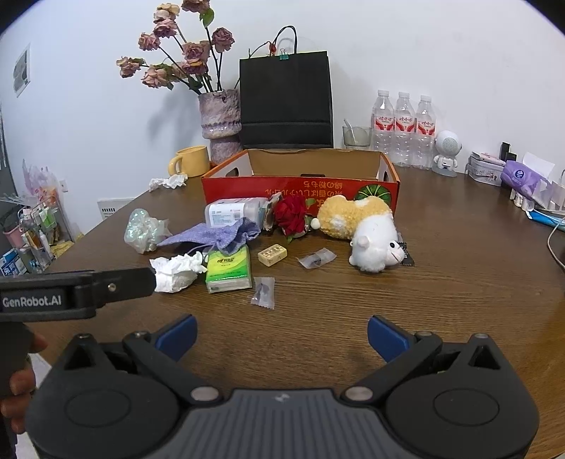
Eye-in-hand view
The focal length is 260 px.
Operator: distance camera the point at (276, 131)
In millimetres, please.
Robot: 682
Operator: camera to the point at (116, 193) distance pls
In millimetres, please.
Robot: 1125
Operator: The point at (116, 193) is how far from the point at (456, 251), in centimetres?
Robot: 140.0
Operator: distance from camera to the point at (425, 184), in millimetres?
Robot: 571
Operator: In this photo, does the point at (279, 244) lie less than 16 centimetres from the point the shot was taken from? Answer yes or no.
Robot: No.
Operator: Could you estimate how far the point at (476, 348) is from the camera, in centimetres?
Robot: 6.8
